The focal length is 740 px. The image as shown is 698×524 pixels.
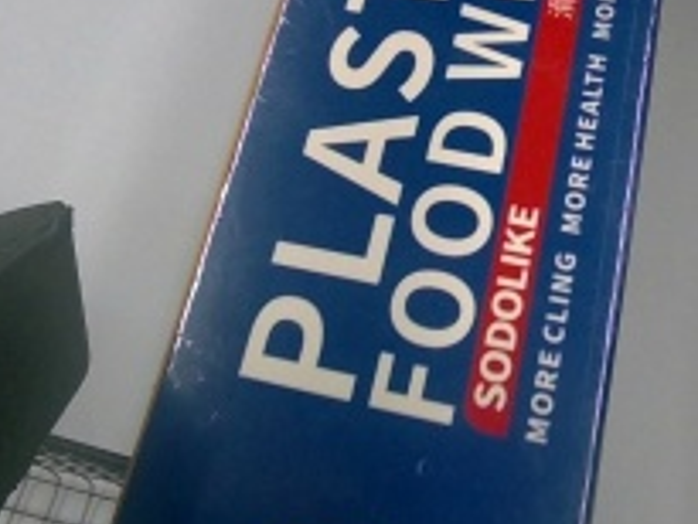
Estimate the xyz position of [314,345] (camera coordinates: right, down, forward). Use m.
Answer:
(-0.004, 0.010, 0.088)

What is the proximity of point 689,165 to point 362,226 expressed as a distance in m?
0.28

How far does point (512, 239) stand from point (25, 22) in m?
0.36

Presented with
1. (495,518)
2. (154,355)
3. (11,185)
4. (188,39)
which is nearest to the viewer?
(495,518)

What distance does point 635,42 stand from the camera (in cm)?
9.6

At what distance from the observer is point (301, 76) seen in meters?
0.10

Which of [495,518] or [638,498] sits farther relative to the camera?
[638,498]

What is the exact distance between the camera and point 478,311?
3.41 inches

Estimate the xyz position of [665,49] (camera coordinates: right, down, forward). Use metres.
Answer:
(0.152, -0.102, 0.350)

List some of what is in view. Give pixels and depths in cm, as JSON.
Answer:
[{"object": "box", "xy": [437, 277], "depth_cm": 8.9}]

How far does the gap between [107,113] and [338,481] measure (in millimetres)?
303

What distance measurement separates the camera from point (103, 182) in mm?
331

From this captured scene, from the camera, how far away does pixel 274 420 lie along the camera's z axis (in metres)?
0.09

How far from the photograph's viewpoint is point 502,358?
85 mm

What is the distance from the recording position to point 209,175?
1.083 feet

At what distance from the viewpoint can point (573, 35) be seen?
0.318ft

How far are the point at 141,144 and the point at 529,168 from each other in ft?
0.91
